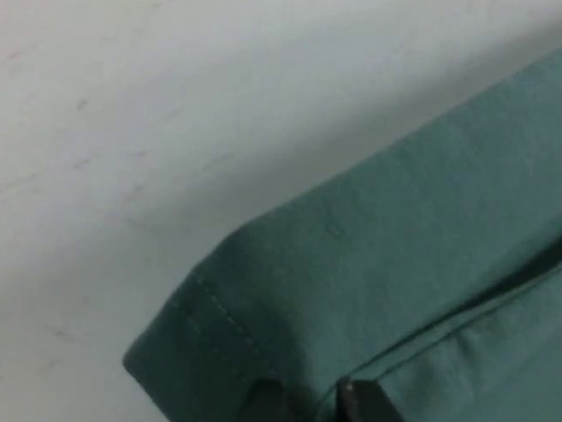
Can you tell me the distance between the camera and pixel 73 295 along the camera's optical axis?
0.176 metres

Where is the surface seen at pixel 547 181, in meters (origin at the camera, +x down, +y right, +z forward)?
(-0.007, 0.064, 0.185)

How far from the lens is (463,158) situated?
0.184 m

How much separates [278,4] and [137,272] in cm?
7.3

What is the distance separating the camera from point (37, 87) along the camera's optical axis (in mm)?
182

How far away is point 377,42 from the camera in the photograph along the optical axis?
7.44 inches

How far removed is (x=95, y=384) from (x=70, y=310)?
0.018m

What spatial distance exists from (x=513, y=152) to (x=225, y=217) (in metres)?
0.071

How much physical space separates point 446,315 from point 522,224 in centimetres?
2.9

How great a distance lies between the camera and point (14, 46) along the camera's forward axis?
0.183m

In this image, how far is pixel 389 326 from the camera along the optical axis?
6.87 inches

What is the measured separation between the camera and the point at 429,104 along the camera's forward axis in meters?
0.187

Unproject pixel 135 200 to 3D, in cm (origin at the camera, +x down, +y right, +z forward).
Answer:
(-0.2, -3.4, 18.0)

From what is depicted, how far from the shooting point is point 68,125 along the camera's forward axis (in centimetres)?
18.2

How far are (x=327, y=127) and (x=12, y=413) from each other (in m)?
0.097

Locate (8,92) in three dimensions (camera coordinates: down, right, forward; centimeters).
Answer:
(-2.7, -6.3, 18.2)

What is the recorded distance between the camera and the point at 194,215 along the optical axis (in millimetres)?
181

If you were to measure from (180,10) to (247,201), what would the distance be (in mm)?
48
